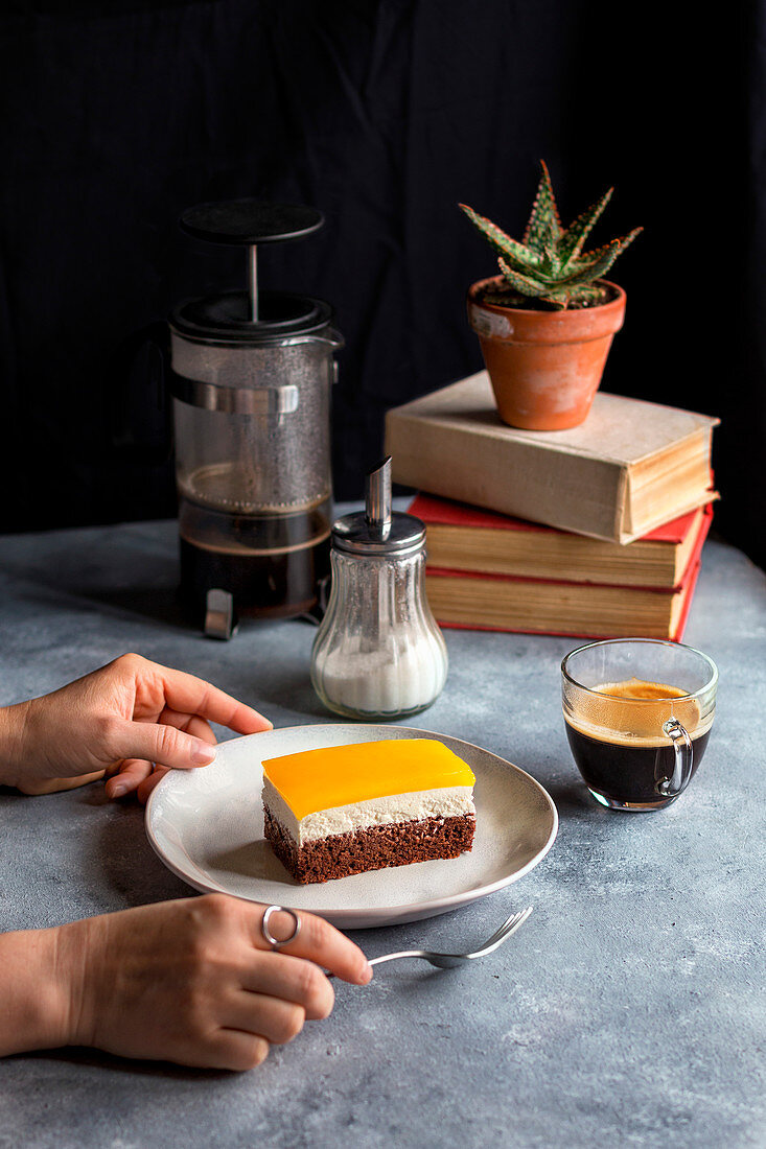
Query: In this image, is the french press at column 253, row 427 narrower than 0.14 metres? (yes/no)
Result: Yes.
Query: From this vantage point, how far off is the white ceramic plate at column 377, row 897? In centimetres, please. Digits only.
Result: 88.7
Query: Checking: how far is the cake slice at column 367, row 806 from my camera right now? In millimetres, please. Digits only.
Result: 889
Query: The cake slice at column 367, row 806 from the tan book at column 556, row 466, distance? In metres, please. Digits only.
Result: 0.318
